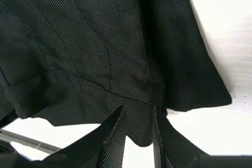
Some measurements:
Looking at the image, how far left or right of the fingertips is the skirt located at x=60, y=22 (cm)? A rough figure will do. Left by 6 centimeters.
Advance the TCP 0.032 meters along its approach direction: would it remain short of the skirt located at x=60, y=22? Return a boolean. True
